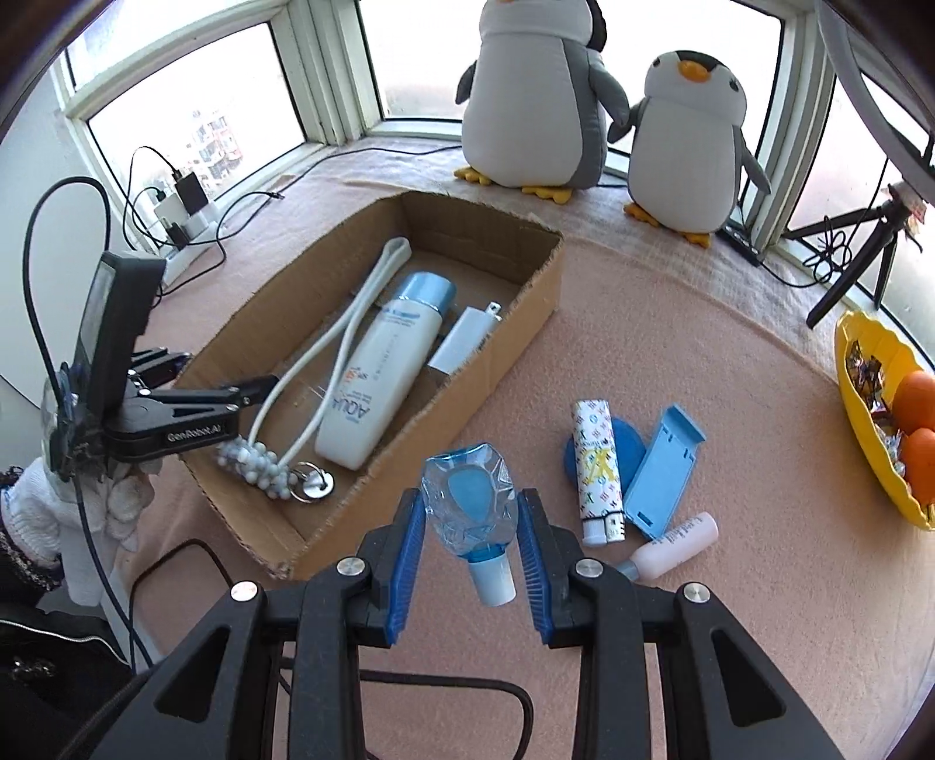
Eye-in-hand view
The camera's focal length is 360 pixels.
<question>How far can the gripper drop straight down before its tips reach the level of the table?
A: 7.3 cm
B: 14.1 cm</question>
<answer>A</answer>
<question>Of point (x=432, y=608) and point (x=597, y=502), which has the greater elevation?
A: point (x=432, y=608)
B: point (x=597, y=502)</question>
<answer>B</answer>
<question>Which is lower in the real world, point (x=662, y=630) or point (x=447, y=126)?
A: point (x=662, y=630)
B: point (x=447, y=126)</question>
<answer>B</answer>
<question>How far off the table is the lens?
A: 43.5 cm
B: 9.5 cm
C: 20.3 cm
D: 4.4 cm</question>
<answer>C</answer>
